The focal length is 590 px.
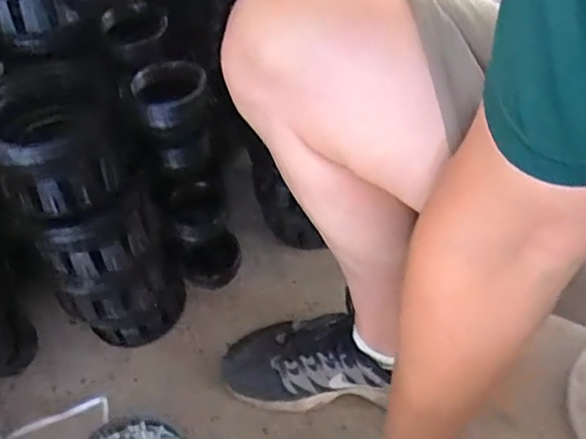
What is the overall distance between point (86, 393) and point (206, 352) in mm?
157

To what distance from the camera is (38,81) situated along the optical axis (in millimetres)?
602

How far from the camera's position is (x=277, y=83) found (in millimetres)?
399

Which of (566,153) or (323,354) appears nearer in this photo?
(566,153)

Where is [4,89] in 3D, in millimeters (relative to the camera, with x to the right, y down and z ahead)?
(-283, -128, 562)

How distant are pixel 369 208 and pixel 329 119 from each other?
0.096 meters

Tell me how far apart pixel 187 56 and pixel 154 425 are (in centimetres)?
45.1

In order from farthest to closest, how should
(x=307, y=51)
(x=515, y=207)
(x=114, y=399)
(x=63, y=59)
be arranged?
(x=114, y=399) > (x=63, y=59) > (x=307, y=51) > (x=515, y=207)

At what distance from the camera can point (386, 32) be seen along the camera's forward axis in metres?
0.383

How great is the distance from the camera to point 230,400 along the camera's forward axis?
737 millimetres

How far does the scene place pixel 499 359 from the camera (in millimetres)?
396

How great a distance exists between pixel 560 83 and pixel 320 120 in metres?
0.178

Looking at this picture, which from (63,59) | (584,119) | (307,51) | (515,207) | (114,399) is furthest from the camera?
(114,399)

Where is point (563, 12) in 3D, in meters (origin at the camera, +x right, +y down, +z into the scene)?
(0.111, -0.086, 0.247)

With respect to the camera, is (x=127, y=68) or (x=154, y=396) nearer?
(x=127, y=68)

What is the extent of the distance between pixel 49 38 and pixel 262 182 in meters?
0.303

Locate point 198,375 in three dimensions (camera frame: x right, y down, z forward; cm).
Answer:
(-12.3, 20.0, 75.6)

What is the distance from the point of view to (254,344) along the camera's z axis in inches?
28.77

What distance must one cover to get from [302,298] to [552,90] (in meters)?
0.576

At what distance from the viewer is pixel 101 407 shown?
726 millimetres

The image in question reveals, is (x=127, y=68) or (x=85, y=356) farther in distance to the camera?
(x=85, y=356)

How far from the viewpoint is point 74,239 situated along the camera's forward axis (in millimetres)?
556

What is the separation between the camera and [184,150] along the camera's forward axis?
2.089 ft
